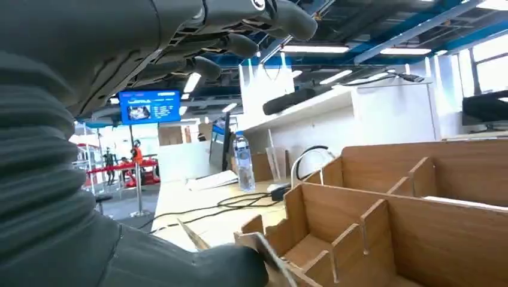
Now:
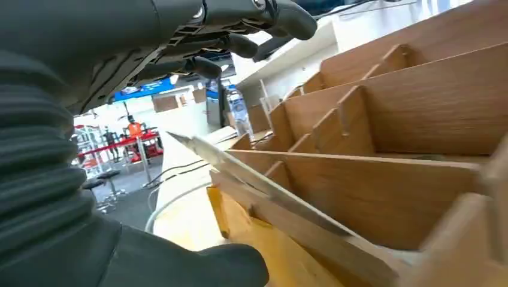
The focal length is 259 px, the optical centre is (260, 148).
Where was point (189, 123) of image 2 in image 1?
[190, 159]
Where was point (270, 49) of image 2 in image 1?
[283, 105]
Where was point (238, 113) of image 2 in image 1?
[242, 161]
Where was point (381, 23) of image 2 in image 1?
[398, 99]
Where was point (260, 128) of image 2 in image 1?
[262, 177]
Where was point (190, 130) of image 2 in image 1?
[190, 167]
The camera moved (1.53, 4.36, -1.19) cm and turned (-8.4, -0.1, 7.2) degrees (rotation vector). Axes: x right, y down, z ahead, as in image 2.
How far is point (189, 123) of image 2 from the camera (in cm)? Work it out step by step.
Match in image 1: (190, 159)
Lens distortion: small
Without the rotation = (190, 159) rotated by (8.4, 0.1, -7.2) degrees = (190, 130)
Parallax in y = 130 - 123 = 7 px, too small to triangulate
Depth ~ 152.5 cm
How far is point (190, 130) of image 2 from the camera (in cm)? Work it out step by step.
Match in image 1: (190, 167)
Lens distortion: small
Without the rotation = (190, 167) rotated by (8.4, 0.1, -7.2) degrees = (191, 138)
Parallax in y = 138 - 130 = 8 px, too small to triangulate
Depth ~ 152.1 cm
